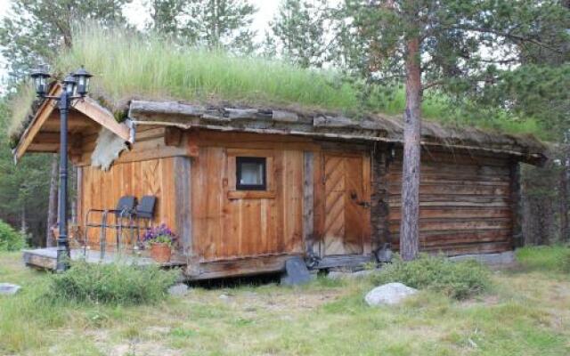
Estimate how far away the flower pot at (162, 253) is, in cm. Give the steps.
Edge pixels: (150, 252), (171, 252)
Actual span ≈ 29.9 cm
Span in the image = 171 - 150 = 21 px
Focal length ≈ 620 px
Depth = focal length × actual span / span in the image = 620 × 29.9 / 21 = 882.8 cm
